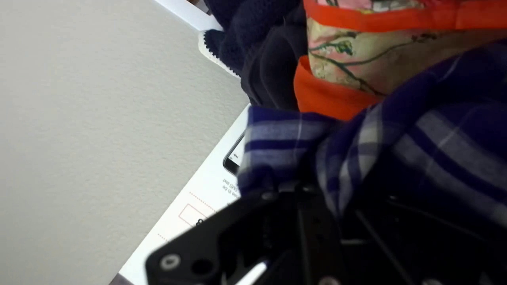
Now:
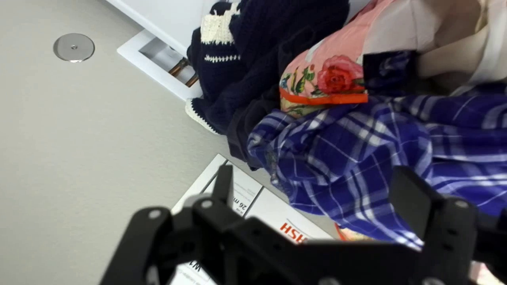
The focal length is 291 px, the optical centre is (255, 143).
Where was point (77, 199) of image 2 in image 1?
[88, 164]
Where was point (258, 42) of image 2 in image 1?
out of view
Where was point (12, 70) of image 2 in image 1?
[4, 10]
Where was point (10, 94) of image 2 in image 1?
[5, 41]
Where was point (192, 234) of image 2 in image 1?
on the gripper
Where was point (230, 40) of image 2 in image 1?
out of view
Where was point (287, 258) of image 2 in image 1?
on the gripper
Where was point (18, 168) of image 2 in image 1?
[23, 128]
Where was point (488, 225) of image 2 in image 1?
on the gripper
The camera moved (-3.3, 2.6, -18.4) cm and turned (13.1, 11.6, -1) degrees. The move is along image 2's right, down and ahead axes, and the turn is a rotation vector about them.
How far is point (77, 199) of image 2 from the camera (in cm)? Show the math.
Match in image 1: (88, 164)
Lens distortion: small
Without the rotation = (88, 164) rotated by (-13.1, -11.6, 1) degrees = (-14, 239)
Disparity in x = -14 - 77 = -91 px
Pixels from centre = -14 - 255 = -269 px
Depth = (focal length * move right - pixels from centre * move ahead) / disparity = (291 * (-3.3) - (-269) * (-18.4)) / (-91) = (-960.3 - 4949.6) / (-91) = -5909.9 / (-91) = 64.9 cm
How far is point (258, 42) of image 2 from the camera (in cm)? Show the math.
Match in image 1: out of view, so can't triangulate
Estimated depth ≈ 42.9 cm
